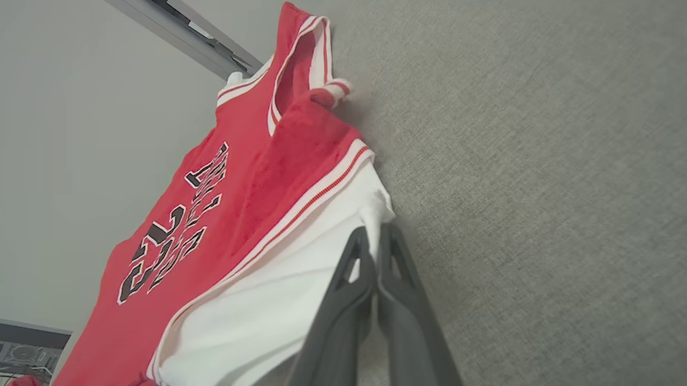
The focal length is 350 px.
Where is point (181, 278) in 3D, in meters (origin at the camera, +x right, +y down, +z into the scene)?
(-0.107, 0.056, 0.242)

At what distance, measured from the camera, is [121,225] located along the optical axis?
2.805 feet

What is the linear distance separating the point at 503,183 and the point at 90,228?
956 millimetres

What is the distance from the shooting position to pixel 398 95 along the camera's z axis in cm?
20.2

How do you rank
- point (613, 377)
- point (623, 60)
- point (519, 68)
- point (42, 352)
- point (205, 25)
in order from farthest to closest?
point (42, 352), point (205, 25), point (519, 68), point (623, 60), point (613, 377)

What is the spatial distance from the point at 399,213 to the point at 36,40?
2.359ft

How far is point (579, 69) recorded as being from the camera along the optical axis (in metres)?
0.133

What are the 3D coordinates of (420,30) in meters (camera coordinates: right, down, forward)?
(0.048, -0.102, 0.212)

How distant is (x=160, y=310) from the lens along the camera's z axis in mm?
244

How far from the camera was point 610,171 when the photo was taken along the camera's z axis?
0.114 m

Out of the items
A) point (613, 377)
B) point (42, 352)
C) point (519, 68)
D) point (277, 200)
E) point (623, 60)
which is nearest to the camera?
point (613, 377)

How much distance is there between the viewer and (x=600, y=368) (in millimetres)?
97

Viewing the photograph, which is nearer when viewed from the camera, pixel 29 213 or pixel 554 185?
pixel 554 185

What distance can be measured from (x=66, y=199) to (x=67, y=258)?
7.25 inches

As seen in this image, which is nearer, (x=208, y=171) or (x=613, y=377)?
(x=613, y=377)

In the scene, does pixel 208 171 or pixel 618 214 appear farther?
pixel 208 171

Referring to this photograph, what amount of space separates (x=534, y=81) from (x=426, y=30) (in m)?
0.088

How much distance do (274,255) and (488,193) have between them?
105mm

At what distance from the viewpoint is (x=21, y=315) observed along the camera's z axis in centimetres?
94.7

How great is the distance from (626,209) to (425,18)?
164 mm

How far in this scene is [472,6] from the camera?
189 millimetres

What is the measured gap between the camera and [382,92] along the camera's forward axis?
0.213 meters

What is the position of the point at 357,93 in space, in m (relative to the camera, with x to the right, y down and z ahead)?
(0.009, -0.066, 0.230)
